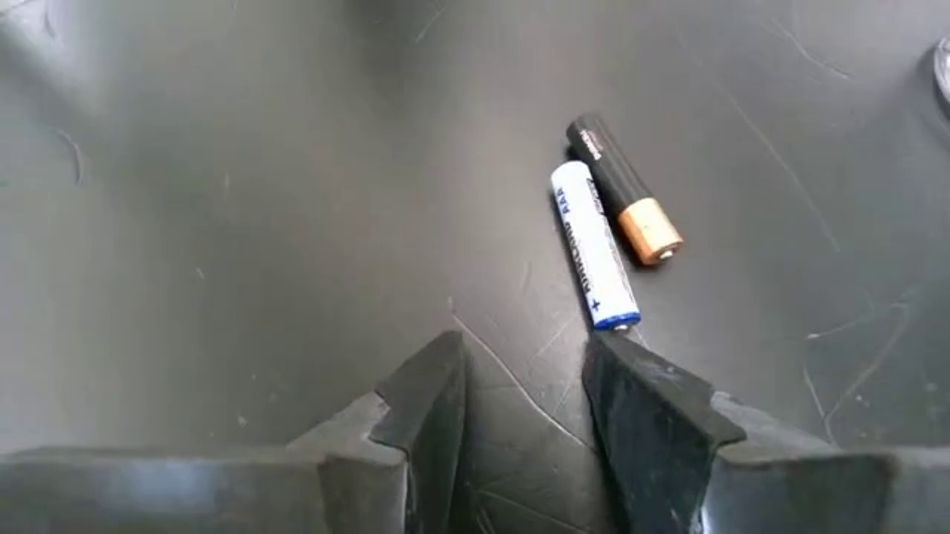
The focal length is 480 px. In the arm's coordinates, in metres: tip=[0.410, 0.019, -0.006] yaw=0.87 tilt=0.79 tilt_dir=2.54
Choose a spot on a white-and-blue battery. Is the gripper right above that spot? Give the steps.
White-and-blue battery: at (601, 275)
Going straight down, the gripper lands at: (525, 352)
Error right in the image ≈ 0.016 m
Error up in the image ≈ 0.012 m
Image right, in the arm's axes = (cos(yaw), sin(yaw)) = (cos(0.87), sin(0.87)) = (0.645, 0.764)
Image up, in the arm's axes = (-sin(yaw), cos(yaw)) = (-0.764, 0.645)
Move = error right × image right + error up × image up = 0.016 × (0.645, 0.764) + 0.012 × (-0.764, 0.645) = (0.001, 0.020) m
Target = tip + move = (0.410, 0.019) + (0.001, 0.020) = (0.411, 0.039) m
Distance to move = √(0.001² + 0.020²) = 0.02002 m
Lined up (within 0.02 m)? 0.02002 ≥ 0.02, so no
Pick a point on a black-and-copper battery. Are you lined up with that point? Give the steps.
Black-and-copper battery: at (631, 205)
Going straight down, the gripper lands at: (525, 352)
Error right in the image ≈ 0.025 m
Error up in the image ≈ 0.030 m
Image right, in the arm's axes = (cos(yaw), sin(yaw)) = (cos(0.87), sin(0.87)) = (0.645, 0.764)
Image up, in the arm's axes = (-sin(yaw), cos(yaw)) = (-0.764, 0.645)
Move = error right × image right + error up × image up = 0.025 × (0.645, 0.764) + 0.030 × (-0.764, 0.645) = (-0.007, 0.038) m
Target = tip + move = (0.410, 0.019) + (-0.007, 0.038) = (0.403, 0.057) m
Distance to move = √((-0.007)² + 0.038²) = 0.039 m
Lined up (within 0.02 m)? 0.039 ≥ 0.02, so no
